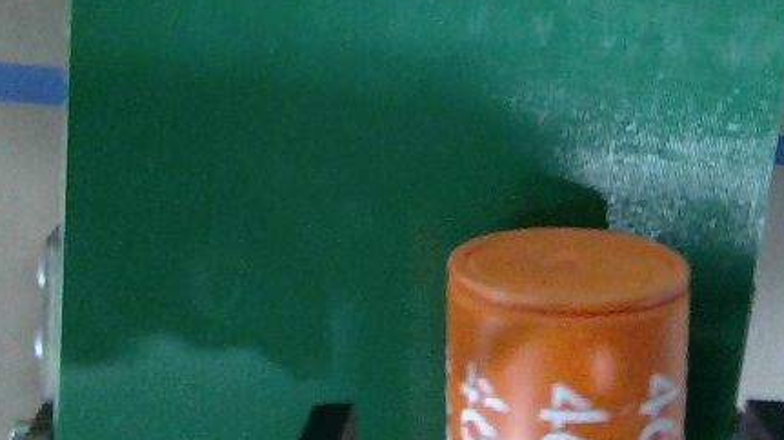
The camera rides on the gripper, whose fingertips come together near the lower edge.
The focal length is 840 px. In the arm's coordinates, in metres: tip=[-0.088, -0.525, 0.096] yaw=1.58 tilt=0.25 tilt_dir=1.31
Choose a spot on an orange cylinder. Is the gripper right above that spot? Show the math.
Orange cylinder: pixel (568, 317)
Going straight down, the gripper lands at: (555, 430)
Gap right in the image ≈ -0.002 m
Gap up in the image ≈ 0.029 m
Image right, in the arm's axes = (cos(yaw), sin(yaw)) = (cos(1.58), sin(1.58)) = (-0.009, 1.000)
Image up, in the arm's axes = (-sin(yaw), cos(yaw)) = (-1.000, -0.009)
Move = gap right × image right + gap up × image up = -0.002 × (-0.009, 1.000) + 0.029 × (-1.000, -0.009) = (-0.029, -0.002) m
Target = tip + move = (-0.088, -0.525) + (-0.029, -0.002) = (-0.117, -0.527) m
Length of the move = √((-0.029)² + (-0.002)²) = 0.029 m
Lined up (within 0.02 m)? 0.029 ≥ 0.02, so no
